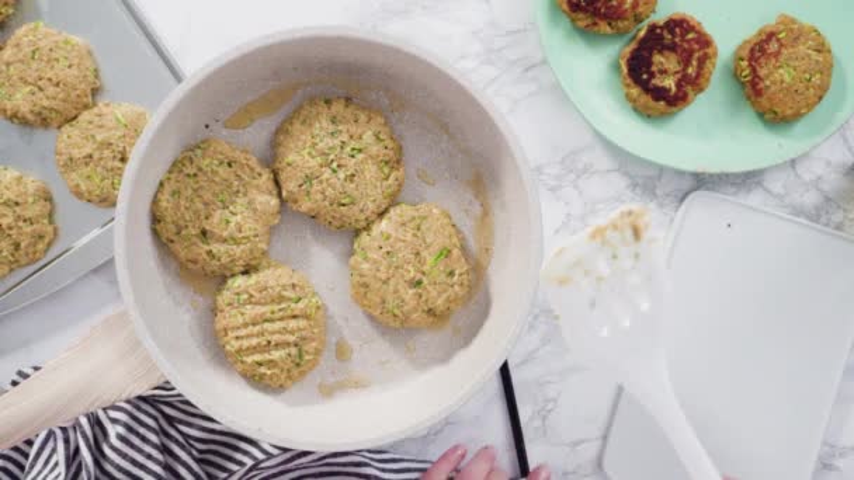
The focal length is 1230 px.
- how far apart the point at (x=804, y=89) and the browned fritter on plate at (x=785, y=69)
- 18 mm
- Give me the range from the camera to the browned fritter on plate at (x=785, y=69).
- 820 mm
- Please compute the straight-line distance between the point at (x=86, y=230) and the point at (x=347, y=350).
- 192 mm
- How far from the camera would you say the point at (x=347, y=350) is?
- 804 mm
